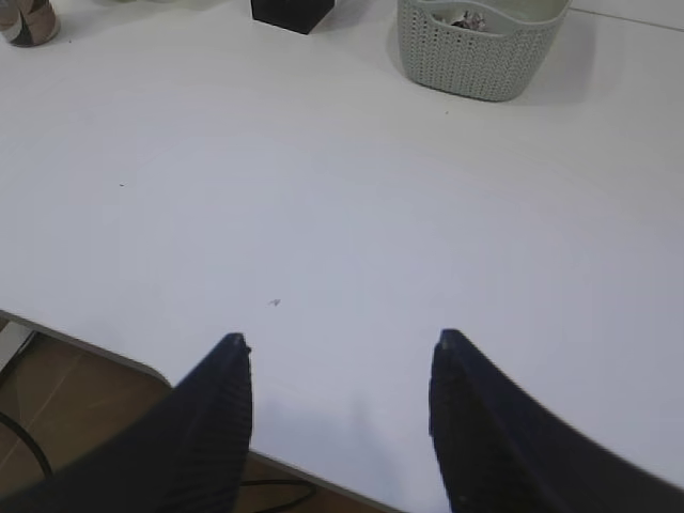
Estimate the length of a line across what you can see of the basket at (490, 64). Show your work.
Physical size ≈ 13.5 cm
Edge pixels: (400, 50), (547, 50)
Apparent size = 547 - 400 = 147 px
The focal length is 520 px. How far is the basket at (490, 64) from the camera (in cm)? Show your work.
Distance = focal length × physical size / apparent size = 520 × 13.5 / 147 = 47.8 cm
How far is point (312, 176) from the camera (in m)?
0.45
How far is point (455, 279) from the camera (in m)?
0.39
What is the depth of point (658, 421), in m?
0.33
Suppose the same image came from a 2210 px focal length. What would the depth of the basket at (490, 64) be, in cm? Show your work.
Distance = focal length × physical size / apparent size = 2210 × 13.5 / 147 = 203.0 cm
